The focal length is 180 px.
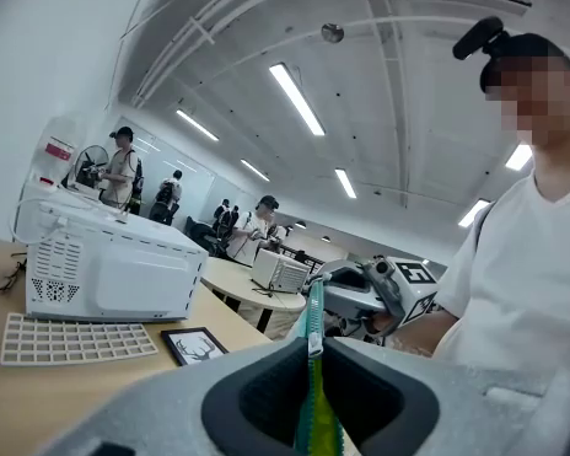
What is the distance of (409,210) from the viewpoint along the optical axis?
14.663ft

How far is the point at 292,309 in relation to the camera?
1195 mm

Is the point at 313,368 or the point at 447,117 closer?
the point at 313,368

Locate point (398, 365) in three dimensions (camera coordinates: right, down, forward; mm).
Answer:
(44, 55, 53)

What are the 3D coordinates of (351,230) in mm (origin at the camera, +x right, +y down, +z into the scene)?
(1918, 50, 5099)

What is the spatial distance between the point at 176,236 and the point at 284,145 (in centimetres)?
501.7

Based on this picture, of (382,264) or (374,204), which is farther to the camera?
(374,204)

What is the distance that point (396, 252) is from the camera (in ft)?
14.678

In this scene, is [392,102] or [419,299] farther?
[392,102]

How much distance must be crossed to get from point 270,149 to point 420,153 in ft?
13.657

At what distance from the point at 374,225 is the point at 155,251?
523.6 centimetres

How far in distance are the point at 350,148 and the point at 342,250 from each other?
2.862m

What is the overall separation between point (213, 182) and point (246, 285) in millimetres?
4958

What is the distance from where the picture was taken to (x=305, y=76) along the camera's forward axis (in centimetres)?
258.6

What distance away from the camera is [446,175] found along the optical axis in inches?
109.70

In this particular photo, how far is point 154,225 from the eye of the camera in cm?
60.0

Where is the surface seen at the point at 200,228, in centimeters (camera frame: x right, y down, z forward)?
(-65.7, -0.7, 142.0)

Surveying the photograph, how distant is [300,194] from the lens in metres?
6.075

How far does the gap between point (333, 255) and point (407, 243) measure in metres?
2.152

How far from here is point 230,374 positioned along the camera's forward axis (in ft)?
0.200

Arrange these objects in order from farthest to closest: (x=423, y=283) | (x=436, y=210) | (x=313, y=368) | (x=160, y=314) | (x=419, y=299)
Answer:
(x=436, y=210)
(x=160, y=314)
(x=423, y=283)
(x=419, y=299)
(x=313, y=368)

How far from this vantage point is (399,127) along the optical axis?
7.678 feet

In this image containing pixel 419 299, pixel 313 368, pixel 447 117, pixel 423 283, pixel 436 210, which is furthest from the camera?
pixel 436 210
